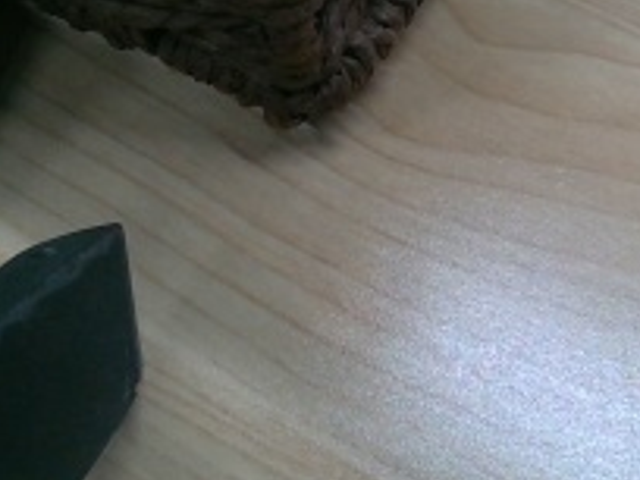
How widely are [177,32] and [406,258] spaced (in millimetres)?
48

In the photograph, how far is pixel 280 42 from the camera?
0.091 metres

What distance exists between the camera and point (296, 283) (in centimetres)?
10.5

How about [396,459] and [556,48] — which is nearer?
[396,459]

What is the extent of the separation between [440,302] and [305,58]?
0.040 meters

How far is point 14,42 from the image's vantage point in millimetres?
131

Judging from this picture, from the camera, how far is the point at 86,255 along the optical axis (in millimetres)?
79

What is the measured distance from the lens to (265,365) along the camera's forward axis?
0.101 m

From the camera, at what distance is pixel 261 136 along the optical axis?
0.117m

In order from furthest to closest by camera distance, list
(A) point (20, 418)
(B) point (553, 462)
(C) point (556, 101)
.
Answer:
(C) point (556, 101)
(B) point (553, 462)
(A) point (20, 418)

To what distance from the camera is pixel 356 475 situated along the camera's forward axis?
3.68 inches

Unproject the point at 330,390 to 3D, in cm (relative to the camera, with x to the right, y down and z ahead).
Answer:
(0.2, 2.1, 9.8)

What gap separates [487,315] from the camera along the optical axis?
0.327 ft

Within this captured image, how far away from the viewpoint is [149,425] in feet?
0.328

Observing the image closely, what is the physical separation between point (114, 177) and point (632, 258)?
84 mm

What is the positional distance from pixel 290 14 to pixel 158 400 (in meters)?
0.056

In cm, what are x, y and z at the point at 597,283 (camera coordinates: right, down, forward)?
(4.2, 0.7, 9.9)

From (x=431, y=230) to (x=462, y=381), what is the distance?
0.024 metres

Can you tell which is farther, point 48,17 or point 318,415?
point 48,17

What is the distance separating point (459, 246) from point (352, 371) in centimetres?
2.5

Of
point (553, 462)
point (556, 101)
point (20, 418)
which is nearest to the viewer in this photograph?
point (20, 418)

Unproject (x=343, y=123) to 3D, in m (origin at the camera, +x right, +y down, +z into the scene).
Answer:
(0.004, -0.020, 0.116)

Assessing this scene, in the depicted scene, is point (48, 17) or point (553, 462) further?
point (48, 17)
